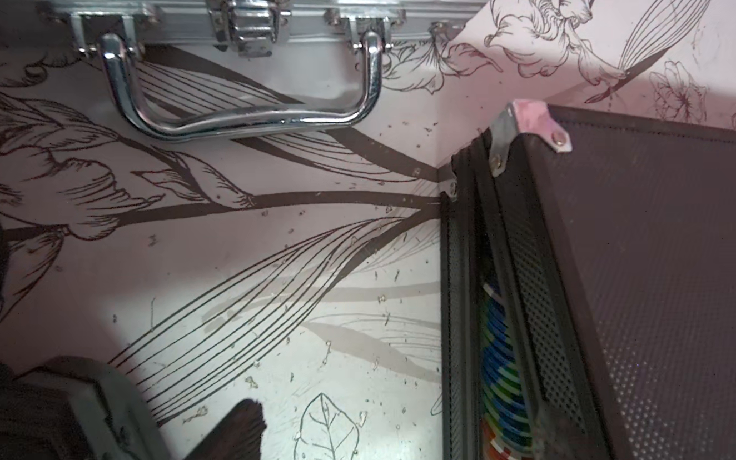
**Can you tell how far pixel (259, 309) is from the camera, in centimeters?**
16.7 centimeters

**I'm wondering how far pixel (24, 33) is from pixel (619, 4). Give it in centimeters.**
30.7 centimeters

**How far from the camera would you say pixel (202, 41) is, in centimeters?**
15.8 centimeters

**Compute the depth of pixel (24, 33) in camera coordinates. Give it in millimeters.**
137 millimeters

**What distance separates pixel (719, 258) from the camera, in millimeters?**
134 millimeters

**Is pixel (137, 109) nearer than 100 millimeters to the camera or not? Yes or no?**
no

